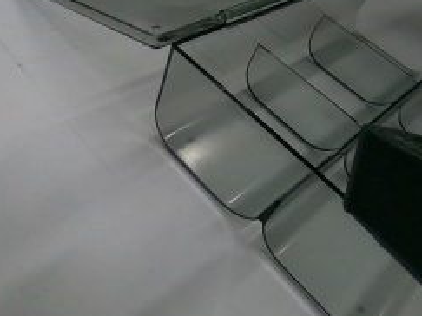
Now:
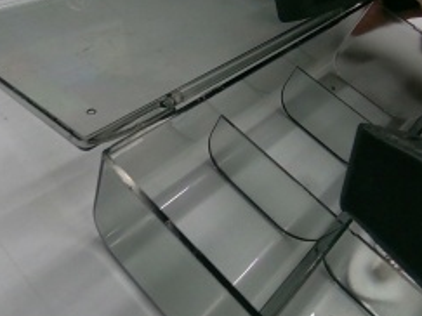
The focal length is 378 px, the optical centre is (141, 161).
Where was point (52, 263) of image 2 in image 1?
[120, 150]
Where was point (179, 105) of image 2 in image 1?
[229, 20]
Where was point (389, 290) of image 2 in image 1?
hidden
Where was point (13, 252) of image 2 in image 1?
[88, 140]
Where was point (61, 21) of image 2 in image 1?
out of view
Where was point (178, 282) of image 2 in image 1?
[227, 148]
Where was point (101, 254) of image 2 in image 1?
[159, 148]
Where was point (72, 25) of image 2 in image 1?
out of view
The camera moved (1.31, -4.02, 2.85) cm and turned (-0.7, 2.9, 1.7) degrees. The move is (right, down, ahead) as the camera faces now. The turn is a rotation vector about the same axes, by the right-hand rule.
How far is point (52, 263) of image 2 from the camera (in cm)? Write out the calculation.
Same point in image 1: (120, 150)
Lens distortion: small
Without the rotation = (120, 150) rotated by (0.7, -2.9, -1.7) degrees = (100, 146)
Shift in y = 146 - 263 = -117 px
Pixels from centre = 146 - 161 = -15 px
Depth = (focal length × move down - pixels from centre × move ahead) / shift = (378 × (-4.02) - (-15) × 2.85) / (-117) = (-1519.56 - (-42.75)) / (-117) = -1476.81 / (-117) = 12.6 cm
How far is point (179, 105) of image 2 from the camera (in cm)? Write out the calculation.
Same point in image 1: (229, 20)
Lens distortion: small
Without the rotation = (229, 20) rotated by (0.7, -2.9, -1.7) degrees = (205, 14)
Shift in y = 14 - 105 = -91 px
Pixels from centre = 14 - 161 = -147 px
Depth = (focal length × move down - pixels from centre × move ahead) / shift = (378 × (-4.02) - (-147) × 2.85) / (-91) = (-1519.56 - (-418.95)) / (-91) = -1100.61 / (-91) = 12.1 cm
